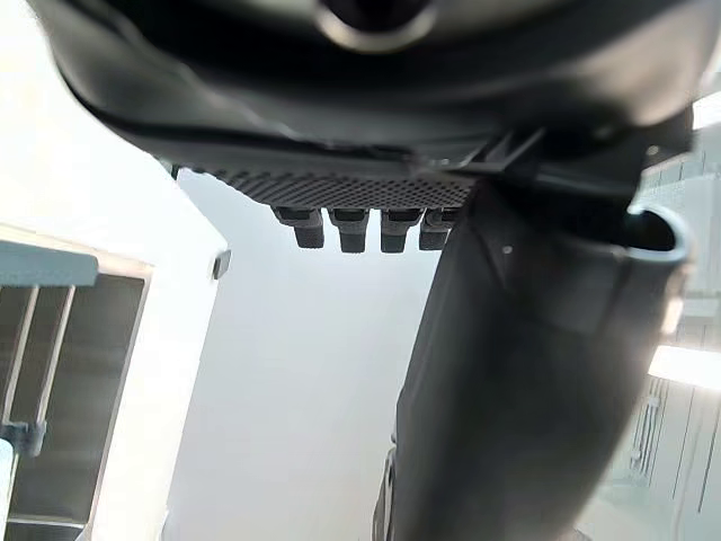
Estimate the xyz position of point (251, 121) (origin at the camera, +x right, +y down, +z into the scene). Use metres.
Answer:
(-0.017, -0.023, 0.047)

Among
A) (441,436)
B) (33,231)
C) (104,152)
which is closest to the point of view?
(441,436)

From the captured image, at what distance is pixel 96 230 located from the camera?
345 mm

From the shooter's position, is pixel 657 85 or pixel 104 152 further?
pixel 104 152

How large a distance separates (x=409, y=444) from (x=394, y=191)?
0.05m

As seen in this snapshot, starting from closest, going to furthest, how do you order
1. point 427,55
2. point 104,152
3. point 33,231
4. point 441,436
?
point 427,55, point 441,436, point 33,231, point 104,152

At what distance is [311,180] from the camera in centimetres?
7.0

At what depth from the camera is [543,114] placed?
45 mm

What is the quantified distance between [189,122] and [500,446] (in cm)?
6.9

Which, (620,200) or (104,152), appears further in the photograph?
(104,152)

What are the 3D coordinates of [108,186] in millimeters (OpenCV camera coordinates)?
(-277, -104, 349)

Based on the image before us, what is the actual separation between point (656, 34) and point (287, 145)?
0.155 feet

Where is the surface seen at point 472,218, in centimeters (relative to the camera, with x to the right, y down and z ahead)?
(1.6, -1.2, 5.6)

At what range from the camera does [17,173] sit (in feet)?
0.72

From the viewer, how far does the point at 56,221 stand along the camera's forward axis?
27.7 cm

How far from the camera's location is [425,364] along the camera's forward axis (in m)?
0.07

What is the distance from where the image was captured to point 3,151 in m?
0.20

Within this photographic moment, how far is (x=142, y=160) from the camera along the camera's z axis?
0.42 meters

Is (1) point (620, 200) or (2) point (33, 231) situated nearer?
(1) point (620, 200)

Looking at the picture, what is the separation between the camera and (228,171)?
6.1 centimetres

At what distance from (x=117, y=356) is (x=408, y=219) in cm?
51.6

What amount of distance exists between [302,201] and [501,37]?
0.06m
